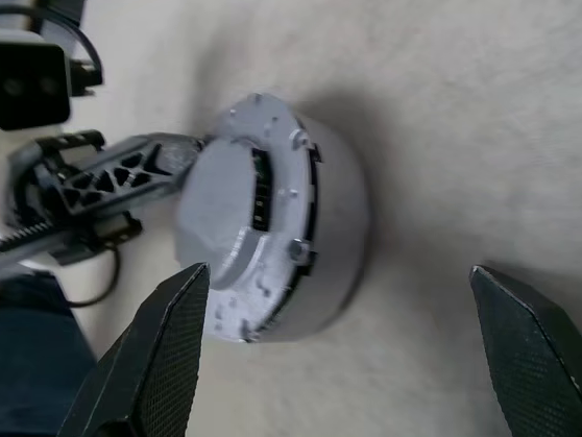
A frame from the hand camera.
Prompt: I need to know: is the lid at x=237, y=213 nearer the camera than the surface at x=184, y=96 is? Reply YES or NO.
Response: YES

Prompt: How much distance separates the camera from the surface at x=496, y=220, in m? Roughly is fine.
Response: About 0.10 m from the camera.

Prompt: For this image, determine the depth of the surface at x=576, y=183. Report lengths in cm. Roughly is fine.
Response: The depth is 9 cm.

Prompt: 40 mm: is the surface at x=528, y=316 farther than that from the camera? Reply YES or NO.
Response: YES

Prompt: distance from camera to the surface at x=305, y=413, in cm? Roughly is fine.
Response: 14 cm, roughly.

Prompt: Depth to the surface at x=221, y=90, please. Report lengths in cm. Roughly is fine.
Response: The camera is 23 cm from the surface at x=221, y=90.

